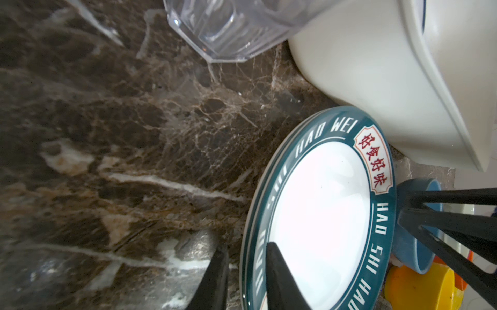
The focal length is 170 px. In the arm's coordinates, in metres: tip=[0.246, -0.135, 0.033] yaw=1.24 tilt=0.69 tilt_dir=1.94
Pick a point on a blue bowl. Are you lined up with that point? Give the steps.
Blue bowl: pixel (415, 255)
Where the gripper would land, going straight down: (244, 255)
Error right in the image: about 0.223 m
Error up in the image: about -0.063 m
Image right, in the arm's axes = (cos(yaw), sin(yaw)) = (cos(1.24), sin(1.24)) = (0.325, 0.946)
Image up, in the arm's axes = (-sin(yaw), cos(yaw)) = (-0.946, 0.325)
Move = error right * image right + error up * image up = 0.223 * (0.325, 0.946) + (-0.063) * (-0.946, 0.325) = (0.132, 0.190) m
Target = tip + move = (0.246, -0.135) + (0.132, 0.190) = (0.378, 0.055) m
Distance to move = sqrt(0.132^2 + 0.190^2) = 0.231 m
Lined up (within 0.02 m)? 0.231 >= 0.02, so no
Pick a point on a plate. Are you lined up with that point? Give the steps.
Plate: pixel (323, 206)
Where the gripper would land, going straight down: (244, 255)
Error right in the image: about 0.092 m
Error up in the image: about 0.005 m
Image right, in the arm's axes = (cos(yaw), sin(yaw)) = (cos(1.24), sin(1.24)) = (0.325, 0.946)
Image up, in the arm's axes = (-sin(yaw), cos(yaw)) = (-0.946, 0.325)
Move = error right * image right + error up * image up = 0.092 * (0.325, 0.946) + 0.005 * (-0.946, 0.325) = (0.025, 0.089) m
Target = tip + move = (0.246, -0.135) + (0.025, 0.089) = (0.271, -0.046) m
Distance to move = sqrt(0.025^2 + 0.089^2) = 0.092 m
Lined up (within 0.02 m)? 0.092 >= 0.02, so no
